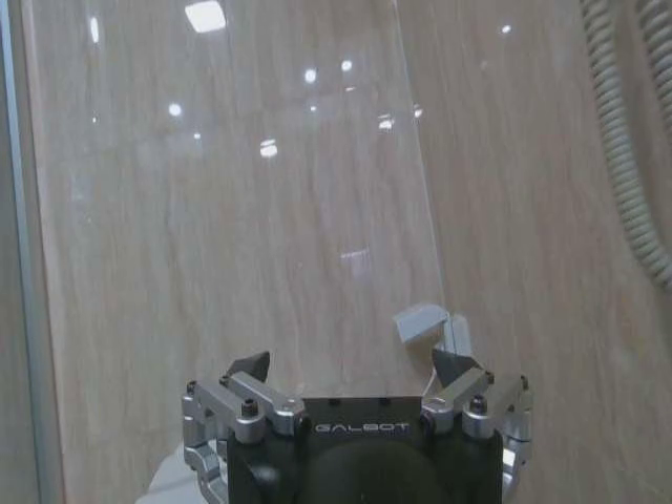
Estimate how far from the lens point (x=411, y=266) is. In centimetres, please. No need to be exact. 91 cm
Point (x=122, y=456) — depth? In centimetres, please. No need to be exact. 84 cm
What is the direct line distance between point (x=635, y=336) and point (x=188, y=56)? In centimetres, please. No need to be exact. 107 cm
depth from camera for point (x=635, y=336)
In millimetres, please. 303 mm
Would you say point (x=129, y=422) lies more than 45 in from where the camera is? no
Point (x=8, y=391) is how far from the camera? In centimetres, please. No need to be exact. 81 cm
